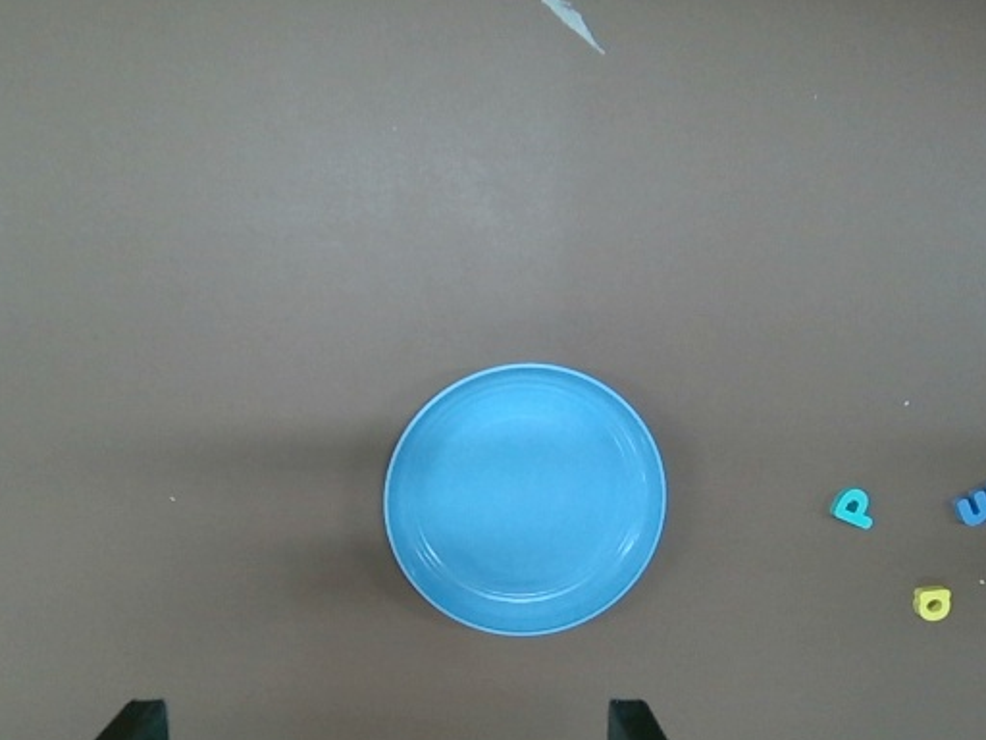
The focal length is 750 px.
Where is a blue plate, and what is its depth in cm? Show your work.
Location: (528, 482)
Opposite edges: (386, 500), (665, 500)
Size in the image = 665 − 386 = 279 px
Physical size ≈ 19.5 cm
Distance from the camera = focal length × physical size / size in the image = 750 × 19.5 / 279 = 52.4 cm
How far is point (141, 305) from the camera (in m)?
0.514
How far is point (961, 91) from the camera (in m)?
0.504
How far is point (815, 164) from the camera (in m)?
0.510
